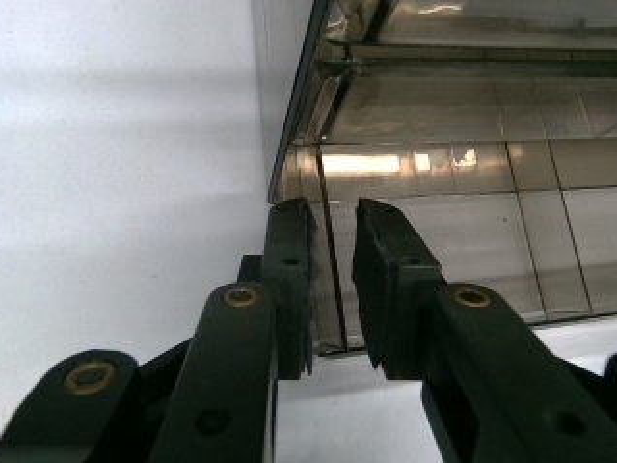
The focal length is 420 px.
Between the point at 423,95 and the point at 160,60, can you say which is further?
the point at 160,60

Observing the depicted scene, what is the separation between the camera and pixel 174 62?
5.12 inches

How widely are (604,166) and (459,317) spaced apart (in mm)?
125

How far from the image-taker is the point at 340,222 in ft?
0.393

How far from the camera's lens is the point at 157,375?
6.3cm

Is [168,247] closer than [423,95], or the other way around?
[423,95]

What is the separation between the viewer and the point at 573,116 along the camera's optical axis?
92 millimetres

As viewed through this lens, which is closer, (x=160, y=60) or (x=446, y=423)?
(x=446, y=423)

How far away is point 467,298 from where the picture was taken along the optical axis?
68mm

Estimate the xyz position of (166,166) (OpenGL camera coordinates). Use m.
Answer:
(-0.042, 0.019, -0.122)

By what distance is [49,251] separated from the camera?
0.360 feet

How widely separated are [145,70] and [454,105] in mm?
95

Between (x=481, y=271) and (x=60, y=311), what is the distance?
122mm

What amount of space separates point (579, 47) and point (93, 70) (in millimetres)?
125

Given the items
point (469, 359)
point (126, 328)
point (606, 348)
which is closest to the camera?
point (469, 359)

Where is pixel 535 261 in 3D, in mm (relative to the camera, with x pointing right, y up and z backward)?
(73, -10, -136)

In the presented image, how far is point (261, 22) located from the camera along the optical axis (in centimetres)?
12.6

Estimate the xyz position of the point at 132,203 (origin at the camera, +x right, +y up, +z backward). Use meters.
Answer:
(-0.050, 0.008, -0.117)

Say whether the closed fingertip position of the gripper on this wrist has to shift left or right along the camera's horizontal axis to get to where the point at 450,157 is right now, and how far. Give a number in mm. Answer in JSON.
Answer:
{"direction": "right", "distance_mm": 38}

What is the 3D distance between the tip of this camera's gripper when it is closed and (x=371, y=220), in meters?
0.025

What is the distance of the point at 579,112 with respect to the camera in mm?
91

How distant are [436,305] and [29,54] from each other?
13.5cm

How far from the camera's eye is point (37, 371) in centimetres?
10.3

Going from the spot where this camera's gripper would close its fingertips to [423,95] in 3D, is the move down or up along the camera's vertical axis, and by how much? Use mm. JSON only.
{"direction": "up", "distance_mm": 31}

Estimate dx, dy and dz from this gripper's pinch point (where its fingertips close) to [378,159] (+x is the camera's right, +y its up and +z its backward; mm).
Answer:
(14, 30, -21)

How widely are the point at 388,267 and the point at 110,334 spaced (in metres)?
0.077

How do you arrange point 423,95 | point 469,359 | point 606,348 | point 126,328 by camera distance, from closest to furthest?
point 469,359 → point 423,95 → point 126,328 → point 606,348
